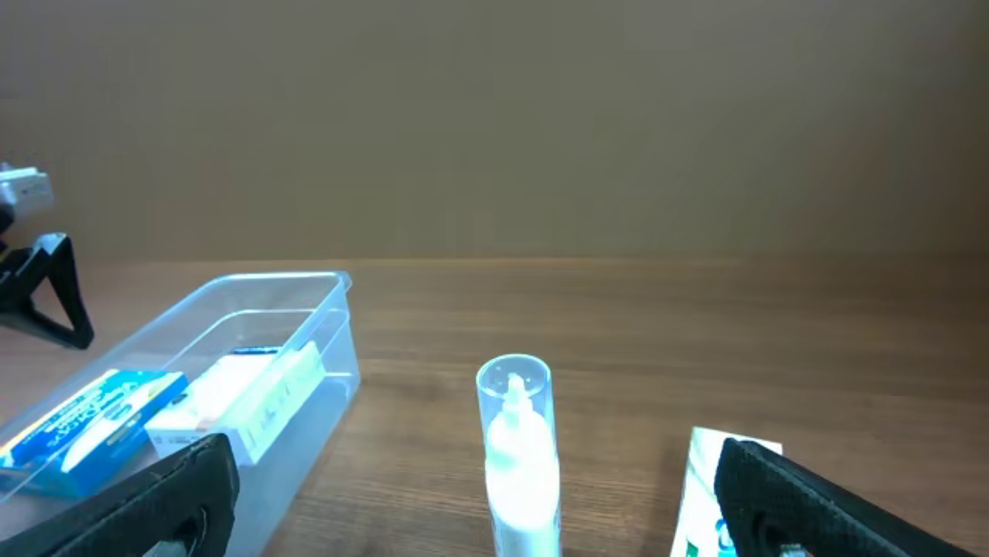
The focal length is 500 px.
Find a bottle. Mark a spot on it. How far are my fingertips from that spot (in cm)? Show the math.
Where the fingertips would meet: at (488, 461), depth ≈ 9.5 cm
Bottle: at (530, 446), depth ≈ 19.2 cm
Ahead = object depth - fingertip depth = 19.2 - 9.5 = 9.7 cm
Right of the fingertips ≈ 1.6 cm
Down from the fingertips ≈ 3.0 cm
Total distance = sqrt(ahead^2 + right^2 + down^2) = sqrt(9.7^2 + 1.6^2 + 3.0^2) = 10.3 cm
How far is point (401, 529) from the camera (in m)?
0.293
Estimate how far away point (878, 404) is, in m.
0.343
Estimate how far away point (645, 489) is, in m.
0.300
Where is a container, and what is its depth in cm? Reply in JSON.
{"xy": [283, 310], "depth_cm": 41.8}
